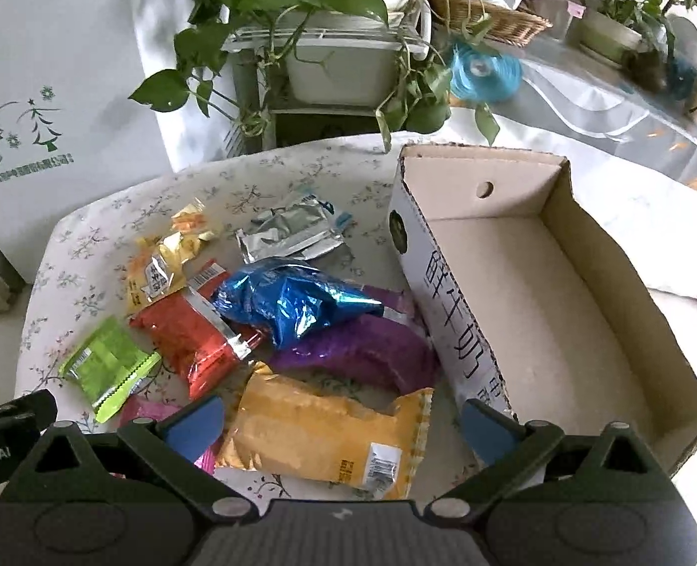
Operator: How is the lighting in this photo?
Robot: Bright, like daylight
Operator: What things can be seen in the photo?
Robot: Colourful shiny packets, an open cardboard box, green leafy plants, a wicker basket and dark gripper parts are in view.
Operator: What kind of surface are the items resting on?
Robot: They are on a table covered with a pale cloth that has a floral pattern.
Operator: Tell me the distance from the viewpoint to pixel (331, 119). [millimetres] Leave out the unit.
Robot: 817
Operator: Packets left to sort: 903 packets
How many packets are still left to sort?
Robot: 903 packets
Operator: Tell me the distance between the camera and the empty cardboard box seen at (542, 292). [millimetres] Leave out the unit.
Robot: 302
